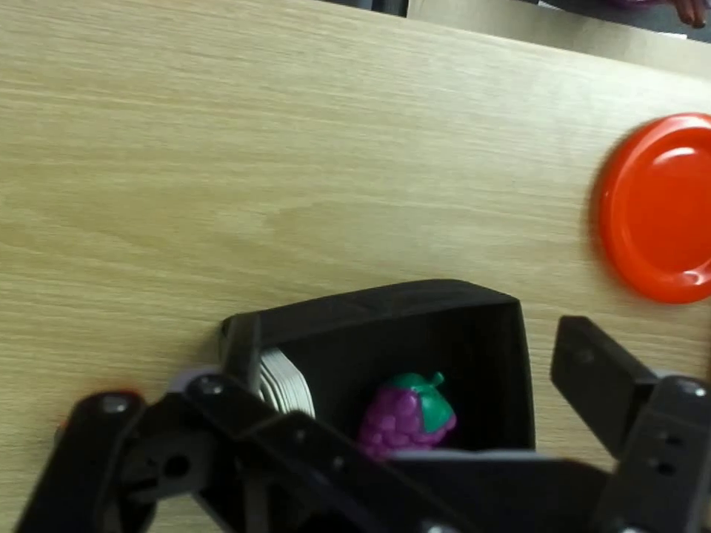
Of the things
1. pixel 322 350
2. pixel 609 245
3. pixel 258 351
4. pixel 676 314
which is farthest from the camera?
pixel 676 314

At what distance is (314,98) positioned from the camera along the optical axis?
0.33 m

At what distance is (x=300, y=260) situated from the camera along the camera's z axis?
338 mm

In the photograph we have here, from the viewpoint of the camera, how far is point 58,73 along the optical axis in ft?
0.92

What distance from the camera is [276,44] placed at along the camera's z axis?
0.31 meters

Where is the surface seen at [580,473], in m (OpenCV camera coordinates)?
(0.038, 0.035, 0.096)

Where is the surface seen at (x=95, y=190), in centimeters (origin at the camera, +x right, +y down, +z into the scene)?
(-14.6, -4.3, 29.5)

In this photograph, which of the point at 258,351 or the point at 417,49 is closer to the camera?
the point at 258,351

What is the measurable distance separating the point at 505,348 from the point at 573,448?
14.2cm

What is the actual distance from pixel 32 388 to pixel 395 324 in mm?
220

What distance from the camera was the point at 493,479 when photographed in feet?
0.30

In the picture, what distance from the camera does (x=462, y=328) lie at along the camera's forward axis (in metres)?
0.35

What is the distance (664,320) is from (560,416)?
0.11 m

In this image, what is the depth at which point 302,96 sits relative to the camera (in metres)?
0.32

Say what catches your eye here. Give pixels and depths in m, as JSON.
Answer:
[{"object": "red plate", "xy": [683, 207], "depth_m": 0.415}]

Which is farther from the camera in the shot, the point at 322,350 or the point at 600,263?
the point at 600,263

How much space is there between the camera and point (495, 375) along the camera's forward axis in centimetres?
34.7

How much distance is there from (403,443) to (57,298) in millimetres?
214
